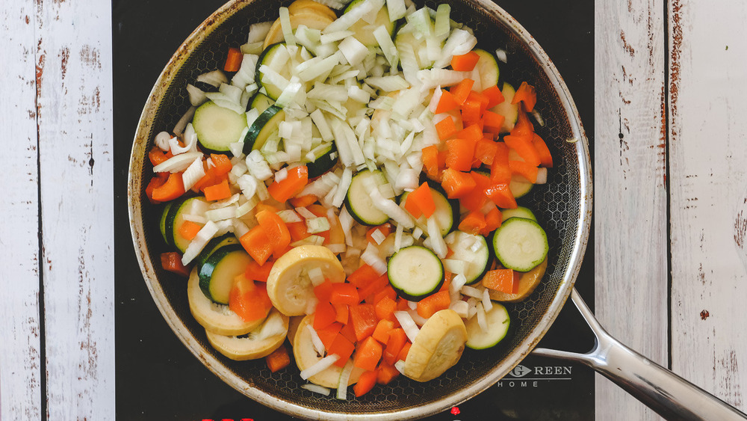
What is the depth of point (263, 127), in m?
0.74
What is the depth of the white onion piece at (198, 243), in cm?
73.7
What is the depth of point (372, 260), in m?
0.76
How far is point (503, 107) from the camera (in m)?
0.76
